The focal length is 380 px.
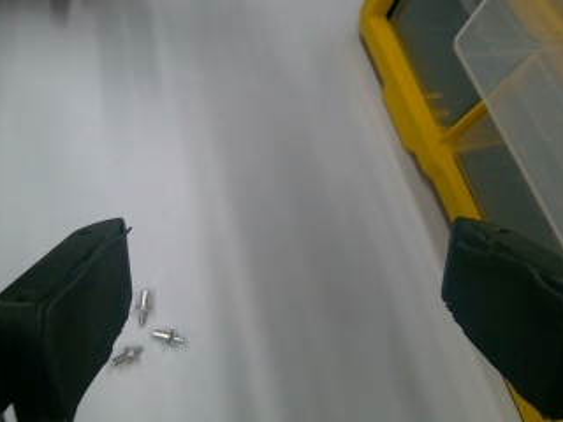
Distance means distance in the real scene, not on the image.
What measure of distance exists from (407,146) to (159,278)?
20.1 centimetres

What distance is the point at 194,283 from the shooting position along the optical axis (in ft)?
0.71

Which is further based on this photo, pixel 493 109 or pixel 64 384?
pixel 493 109

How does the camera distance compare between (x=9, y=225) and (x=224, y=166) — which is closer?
(x=9, y=225)

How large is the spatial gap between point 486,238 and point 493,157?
0.19 metres

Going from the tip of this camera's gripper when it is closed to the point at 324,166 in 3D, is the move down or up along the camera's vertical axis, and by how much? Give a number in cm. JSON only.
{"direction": "up", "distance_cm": 4.0}

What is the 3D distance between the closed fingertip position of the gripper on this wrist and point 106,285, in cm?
5.2

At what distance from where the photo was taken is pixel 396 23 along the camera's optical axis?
30.6 centimetres

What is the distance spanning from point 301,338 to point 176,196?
11.4cm

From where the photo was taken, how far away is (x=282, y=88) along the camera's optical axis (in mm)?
290

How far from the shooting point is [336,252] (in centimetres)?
24.9

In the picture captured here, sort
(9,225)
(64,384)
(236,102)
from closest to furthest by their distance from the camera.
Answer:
(64,384) < (9,225) < (236,102)

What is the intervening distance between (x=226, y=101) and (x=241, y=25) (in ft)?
0.26

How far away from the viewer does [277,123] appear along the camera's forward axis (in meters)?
0.28

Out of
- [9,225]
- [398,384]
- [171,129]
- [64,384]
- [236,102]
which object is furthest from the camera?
[236,102]

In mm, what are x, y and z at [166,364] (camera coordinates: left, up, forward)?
(61, -82, 197)

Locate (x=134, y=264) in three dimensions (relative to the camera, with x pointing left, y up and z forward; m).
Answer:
(0.084, -0.031, 0.212)

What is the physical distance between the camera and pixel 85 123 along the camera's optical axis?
0.779 feet

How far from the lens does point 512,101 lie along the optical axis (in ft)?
0.71

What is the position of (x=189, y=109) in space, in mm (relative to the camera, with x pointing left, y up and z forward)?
(65, 70, 262)

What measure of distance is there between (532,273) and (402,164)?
227mm

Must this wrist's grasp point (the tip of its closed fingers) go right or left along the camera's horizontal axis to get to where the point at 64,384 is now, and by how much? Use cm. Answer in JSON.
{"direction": "left", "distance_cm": 3.7}

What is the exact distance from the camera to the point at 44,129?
9.02 inches

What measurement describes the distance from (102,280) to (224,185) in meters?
0.17

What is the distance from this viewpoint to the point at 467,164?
26.3 cm

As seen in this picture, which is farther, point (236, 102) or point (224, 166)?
point (236, 102)

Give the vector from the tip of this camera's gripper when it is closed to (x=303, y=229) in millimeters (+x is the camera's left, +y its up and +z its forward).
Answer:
(-14, -3, 137)
